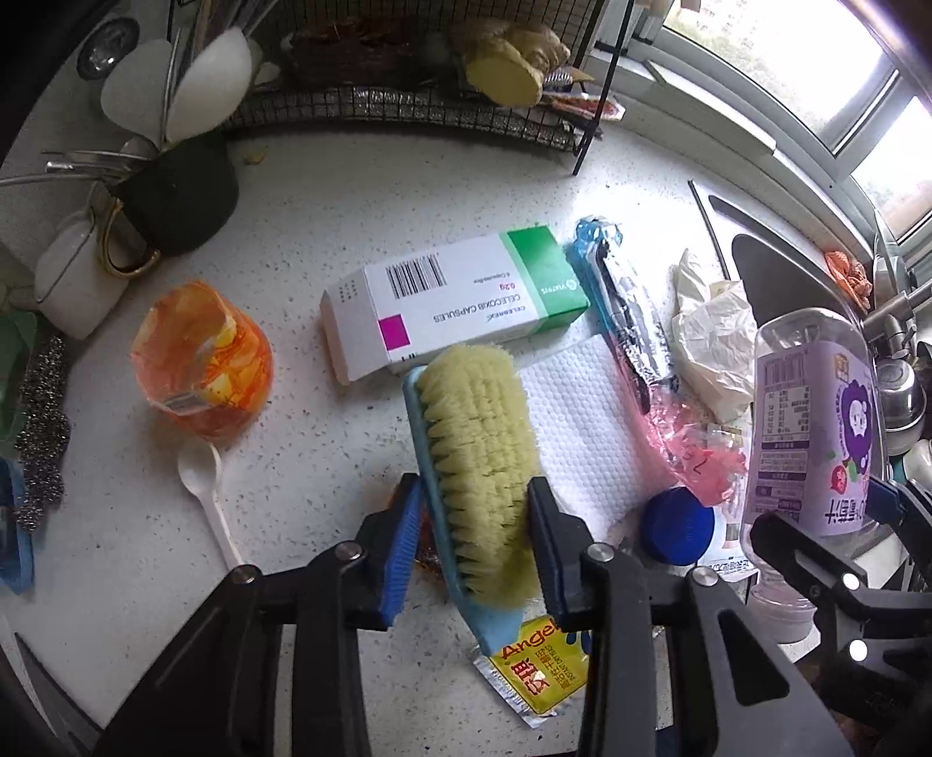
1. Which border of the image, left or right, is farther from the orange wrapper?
right
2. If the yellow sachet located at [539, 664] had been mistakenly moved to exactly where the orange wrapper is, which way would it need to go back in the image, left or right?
right
